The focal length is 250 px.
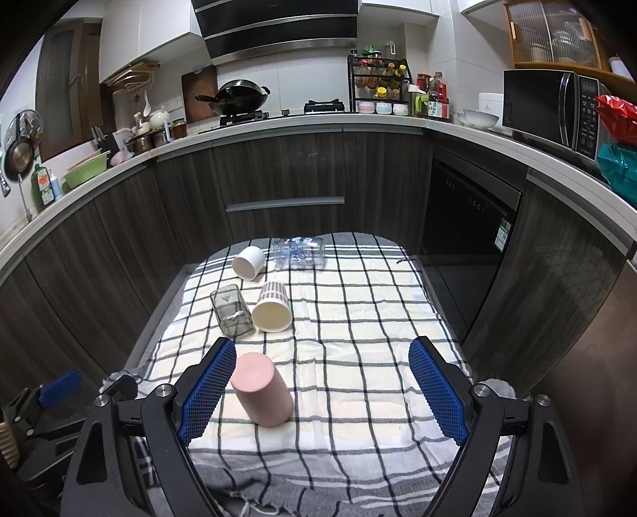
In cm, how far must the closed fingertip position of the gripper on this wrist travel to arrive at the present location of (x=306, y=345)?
30.9

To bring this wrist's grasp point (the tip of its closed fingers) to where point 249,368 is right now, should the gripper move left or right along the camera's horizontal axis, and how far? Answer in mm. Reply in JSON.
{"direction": "left", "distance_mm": 88}

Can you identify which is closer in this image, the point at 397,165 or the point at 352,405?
the point at 352,405

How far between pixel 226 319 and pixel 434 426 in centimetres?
37.8

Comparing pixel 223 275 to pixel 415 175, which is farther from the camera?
pixel 415 175

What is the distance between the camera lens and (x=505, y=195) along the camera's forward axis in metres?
0.485

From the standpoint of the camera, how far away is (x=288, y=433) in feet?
0.965

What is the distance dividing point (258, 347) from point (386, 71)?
1461 millimetres

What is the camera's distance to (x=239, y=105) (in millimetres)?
1008

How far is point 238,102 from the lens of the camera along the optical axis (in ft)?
3.209

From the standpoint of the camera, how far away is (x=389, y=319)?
0.460m

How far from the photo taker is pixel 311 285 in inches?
21.93

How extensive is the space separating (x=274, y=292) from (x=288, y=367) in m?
0.141

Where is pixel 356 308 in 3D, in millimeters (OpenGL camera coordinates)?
(70, -70, -492)

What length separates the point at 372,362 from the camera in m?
0.387

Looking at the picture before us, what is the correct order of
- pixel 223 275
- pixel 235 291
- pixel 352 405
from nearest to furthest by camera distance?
pixel 352 405
pixel 235 291
pixel 223 275

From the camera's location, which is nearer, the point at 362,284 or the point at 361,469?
the point at 361,469

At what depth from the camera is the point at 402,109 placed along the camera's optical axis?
105.5cm

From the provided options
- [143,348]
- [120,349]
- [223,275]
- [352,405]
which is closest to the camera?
[352,405]

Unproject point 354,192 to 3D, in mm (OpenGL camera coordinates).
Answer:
(150, 378, -1097)

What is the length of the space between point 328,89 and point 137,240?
1394 mm

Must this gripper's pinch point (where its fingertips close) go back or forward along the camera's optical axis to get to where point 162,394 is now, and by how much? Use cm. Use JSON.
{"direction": "back", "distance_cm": 6.4}

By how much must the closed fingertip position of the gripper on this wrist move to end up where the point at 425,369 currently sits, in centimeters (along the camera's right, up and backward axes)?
(4.2, -0.4, 3.8)

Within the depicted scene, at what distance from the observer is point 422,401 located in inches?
12.27

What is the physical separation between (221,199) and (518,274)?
48.81 inches

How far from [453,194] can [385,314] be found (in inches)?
24.12

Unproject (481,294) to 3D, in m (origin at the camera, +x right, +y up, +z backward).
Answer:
(0.504, -0.068, -0.659)
